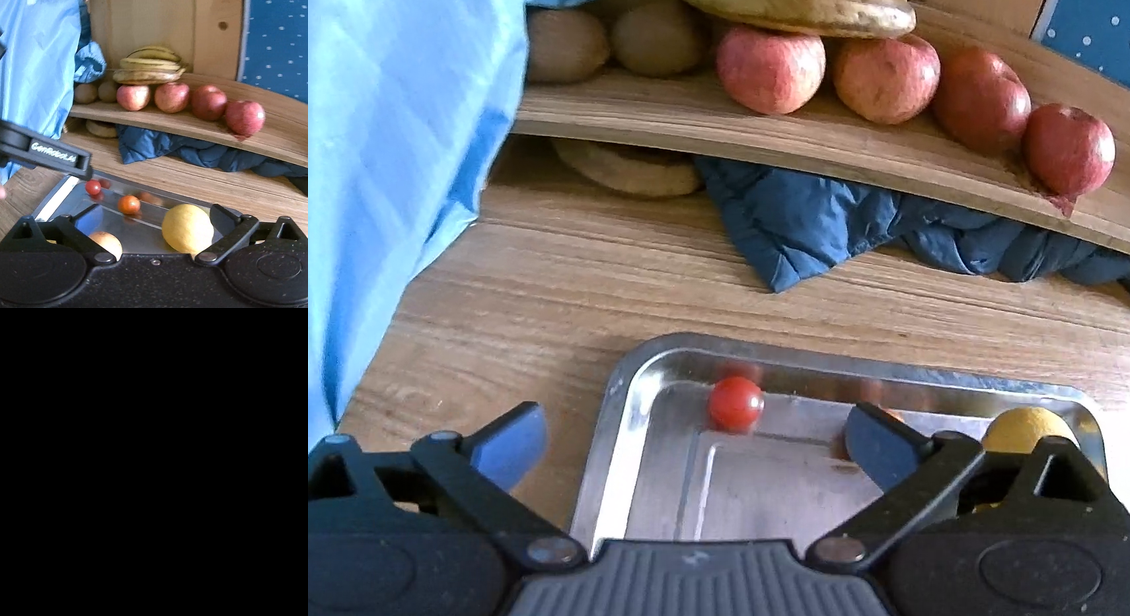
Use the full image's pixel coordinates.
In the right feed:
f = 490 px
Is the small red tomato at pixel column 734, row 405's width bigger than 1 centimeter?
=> Yep.
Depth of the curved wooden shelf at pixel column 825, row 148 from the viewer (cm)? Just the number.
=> 26.4
